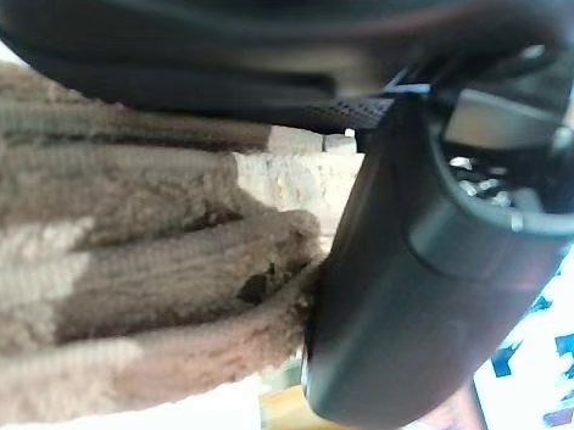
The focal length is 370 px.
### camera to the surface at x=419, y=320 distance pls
I'd estimate 7.1cm.

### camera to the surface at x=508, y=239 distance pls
I'd estimate 5.7cm.

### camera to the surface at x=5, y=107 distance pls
I'd estimate 7.3cm.

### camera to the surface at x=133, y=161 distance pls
I'd estimate 7.9cm.

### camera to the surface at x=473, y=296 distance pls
I'd estimate 6.5cm.

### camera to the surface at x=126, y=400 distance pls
I'd estimate 8.0cm.

